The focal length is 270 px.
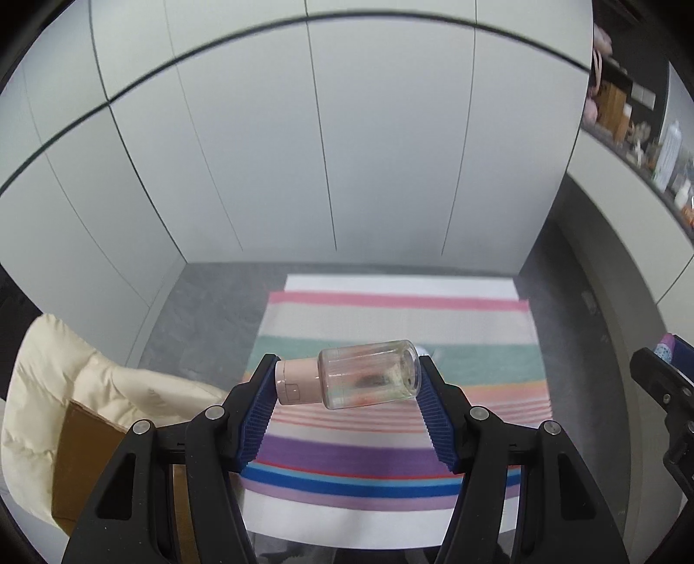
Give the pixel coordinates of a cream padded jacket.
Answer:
(52, 391)

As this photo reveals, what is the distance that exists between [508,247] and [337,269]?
0.799 m

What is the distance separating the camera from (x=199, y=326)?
1097 millimetres

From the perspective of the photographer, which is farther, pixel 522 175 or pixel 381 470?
pixel 522 175

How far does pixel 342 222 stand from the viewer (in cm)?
105.4

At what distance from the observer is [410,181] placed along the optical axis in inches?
34.07

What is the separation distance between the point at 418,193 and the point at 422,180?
5.9 cm

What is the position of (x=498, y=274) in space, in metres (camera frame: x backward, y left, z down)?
(-1.145, -0.749, -0.089)

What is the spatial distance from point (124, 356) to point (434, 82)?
160.1 centimetres

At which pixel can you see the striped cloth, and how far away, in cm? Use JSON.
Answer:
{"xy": [391, 317], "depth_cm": 53.1}

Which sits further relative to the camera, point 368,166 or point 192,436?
point 368,166

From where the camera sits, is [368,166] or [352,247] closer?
[368,166]

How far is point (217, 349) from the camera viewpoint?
1.018 m

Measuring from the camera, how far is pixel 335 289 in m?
0.584

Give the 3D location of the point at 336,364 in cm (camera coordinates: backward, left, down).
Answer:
(-11.4, 0.3, 3.1)

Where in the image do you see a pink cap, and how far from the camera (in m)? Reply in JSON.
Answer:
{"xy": [299, 382], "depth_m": 0.111}

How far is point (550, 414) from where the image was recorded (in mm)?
362

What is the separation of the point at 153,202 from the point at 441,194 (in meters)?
1.312

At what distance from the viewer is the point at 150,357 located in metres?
1.002

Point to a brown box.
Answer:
(87, 456)

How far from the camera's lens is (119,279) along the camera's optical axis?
2.872ft
